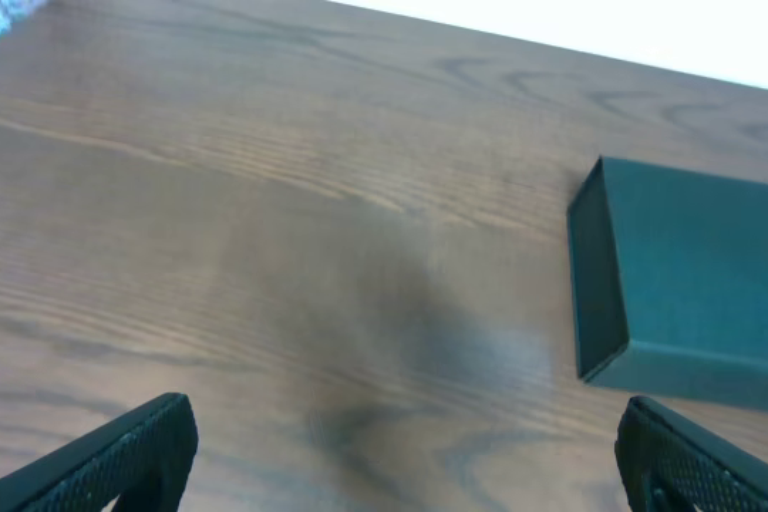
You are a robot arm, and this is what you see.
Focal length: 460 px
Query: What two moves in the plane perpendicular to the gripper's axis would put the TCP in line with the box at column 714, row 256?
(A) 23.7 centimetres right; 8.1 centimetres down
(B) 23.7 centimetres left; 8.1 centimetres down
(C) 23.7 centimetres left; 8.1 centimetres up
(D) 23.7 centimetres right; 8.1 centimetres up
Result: A
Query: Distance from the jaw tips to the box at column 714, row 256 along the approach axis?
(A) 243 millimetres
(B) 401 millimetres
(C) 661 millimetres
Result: A
